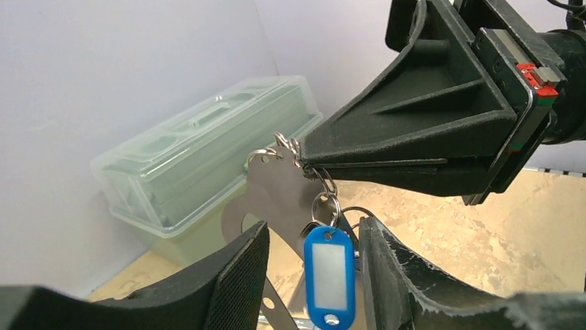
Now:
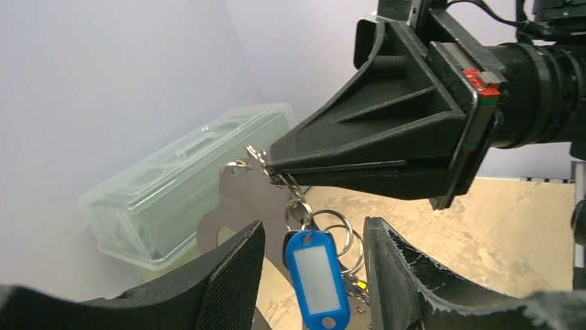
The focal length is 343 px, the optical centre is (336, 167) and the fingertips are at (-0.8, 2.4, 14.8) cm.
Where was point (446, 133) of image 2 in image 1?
[493, 133]
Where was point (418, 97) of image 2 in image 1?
[464, 90]
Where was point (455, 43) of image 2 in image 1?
[507, 30]
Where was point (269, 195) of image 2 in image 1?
[299, 186]
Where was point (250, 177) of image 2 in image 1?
[280, 167]
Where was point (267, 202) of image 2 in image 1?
[297, 193]
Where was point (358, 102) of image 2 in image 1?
[396, 90]
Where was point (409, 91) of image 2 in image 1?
[452, 82]
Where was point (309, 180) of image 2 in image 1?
[343, 174]
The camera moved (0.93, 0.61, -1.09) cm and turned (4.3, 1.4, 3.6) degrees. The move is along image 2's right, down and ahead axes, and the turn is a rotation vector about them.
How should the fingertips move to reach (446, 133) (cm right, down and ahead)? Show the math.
In image 1: (493, 133)
Lens distortion: small
Corrected for the turn = (493, 133) rotated by (-4.3, -1.4, -3.6) degrees = (481, 150)
Shift in x = 481 - 446 = 35 px
Pixels from centre = 481 - 336 = 145 px
Depth = (focal length * move right - pixels from centre * move ahead) / shift = (343 * 0.93 - 145 * (-1.09)) / 35 = (318.99 - (-158.05)) / 35 = 477.04 / 35 = 13.6 cm
Right of the camera = (x - centre x) * depth / focal length = (446 - 336) * 13.6 / 343 = 4.4 cm
Down from the camera = (y - centre y) * depth / focal length = (133 - 167) * 13.6 / 343 = -1.3 cm
From the fingertips = (right, down, depth) - fingertips = (4.4, -1.3, 13.6) - (-0.8, 2.4, 14.8) = (5.2, -3.7, -1.2) cm
Is that point where the fingertips would close? no
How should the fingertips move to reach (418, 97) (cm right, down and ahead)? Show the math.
In image 1: (464, 90)
Lens distortion: small
Corrected for the turn = (464, 90) rotated by (-4.3, -1.4, -3.6) degrees = (449, 110)
Shift in x = 449 - 418 = 31 px
Pixels from centre = 449 - 336 = 113 px
Depth = (focal length * move right - pixels from centre * move ahead) / shift = (343 * 0.93 - 113 * (-1.09)) / 31 = (318.99 - (-123.17)) / 31 = 442.16 / 31 = 14.3 cm
Right of the camera = (x - centre x) * depth / focal length = (418 - 336) * 14.3 / 343 = 3.4 cm
Down from the camera = (y - centre y) * depth / focal length = (97 - 167) * 14.3 / 343 = -2.9 cm
From the fingertips = (right, down, depth) - fingertips = (3.4, -2.9, 14.3) - (-0.8, 2.4, 14.8) = (4.2, -5.3, -0.5) cm
Is that point where the fingertips would close? no
